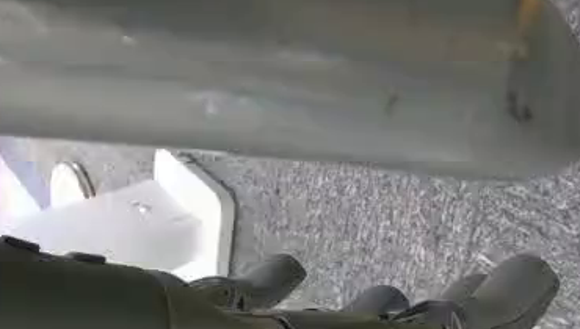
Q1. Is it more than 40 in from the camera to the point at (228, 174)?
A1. Yes

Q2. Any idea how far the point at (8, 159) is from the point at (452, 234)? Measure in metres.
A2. 2.106 m

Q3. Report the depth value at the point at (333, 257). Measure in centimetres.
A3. 106.5 cm

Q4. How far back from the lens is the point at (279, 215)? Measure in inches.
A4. 46.6 in

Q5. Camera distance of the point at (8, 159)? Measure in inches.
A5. 100.5 in

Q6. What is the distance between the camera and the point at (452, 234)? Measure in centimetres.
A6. 82.2 cm

